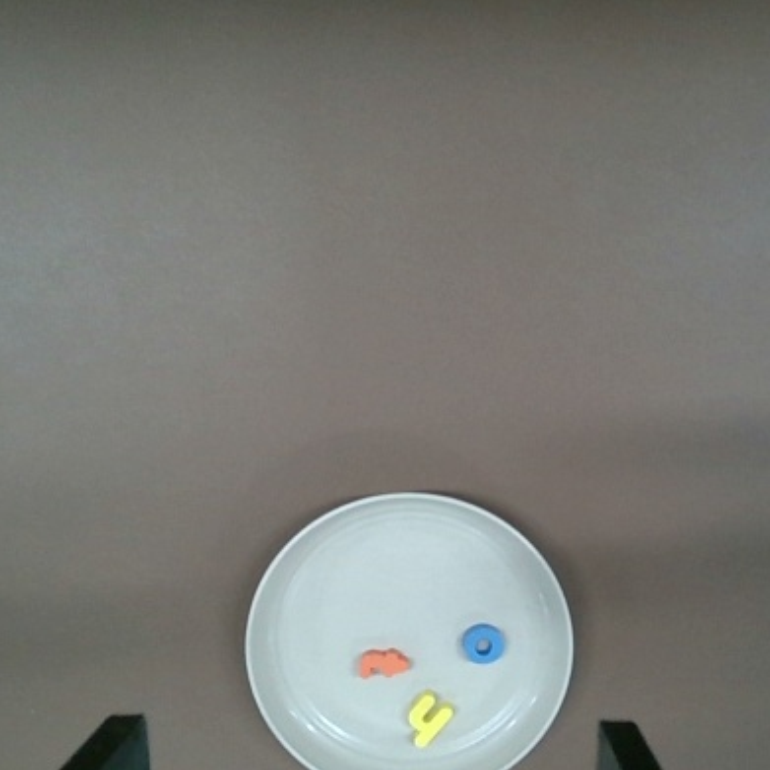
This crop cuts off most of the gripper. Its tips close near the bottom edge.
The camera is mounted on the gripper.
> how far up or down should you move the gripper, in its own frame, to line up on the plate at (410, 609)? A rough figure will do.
7 centimetres down.
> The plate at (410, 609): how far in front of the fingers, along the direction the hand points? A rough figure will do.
Approximately 31 centimetres.
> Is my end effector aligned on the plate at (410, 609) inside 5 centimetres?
No
